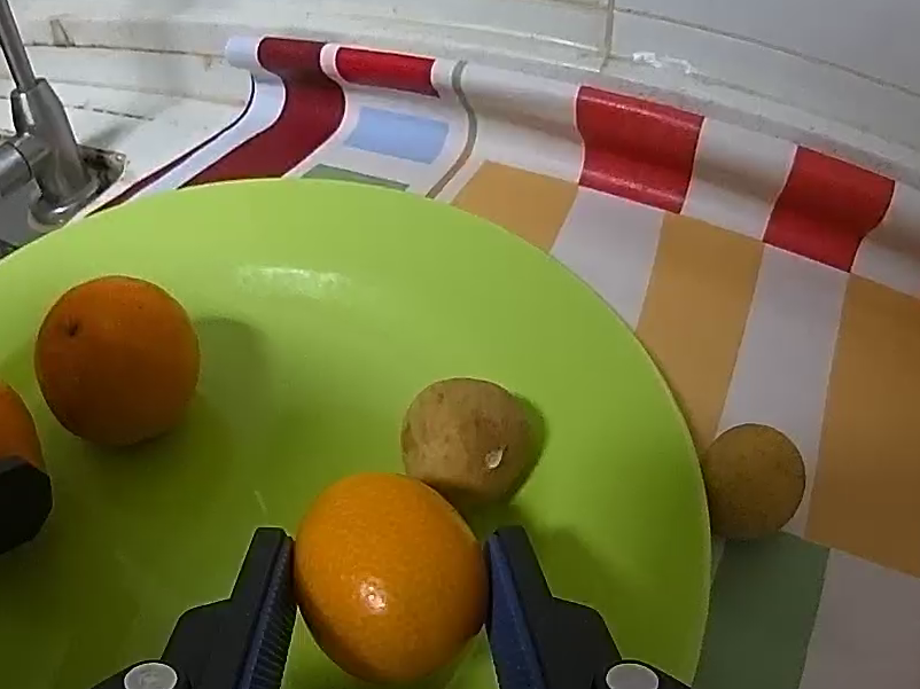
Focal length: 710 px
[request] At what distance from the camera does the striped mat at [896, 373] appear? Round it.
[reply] 7 inches
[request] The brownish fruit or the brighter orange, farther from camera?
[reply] The brownish fruit
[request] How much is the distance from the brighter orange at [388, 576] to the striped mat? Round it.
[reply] 7 inches
